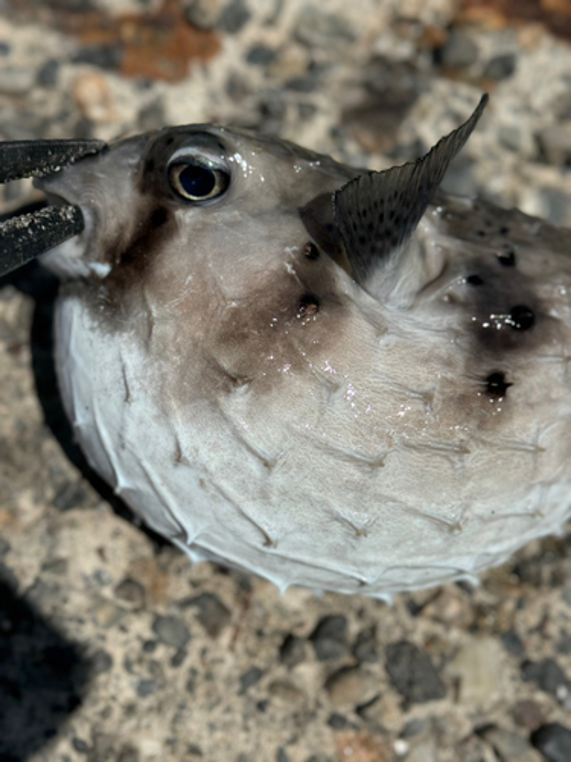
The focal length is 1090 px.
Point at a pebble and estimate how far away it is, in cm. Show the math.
Location: (413, 672)
Edge pixels: (390, 643), (434, 700)
Size in pixels = √((434 - 390)² + (700 - 643)²) = 72 px
Real size ≈ 1.6 cm
Depth = focal length × real size / size in pixels = 1090 × 1.6 / 72 = 24.2 cm
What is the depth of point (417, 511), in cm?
19.1
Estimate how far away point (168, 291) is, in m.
0.188
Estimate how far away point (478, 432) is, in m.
0.190
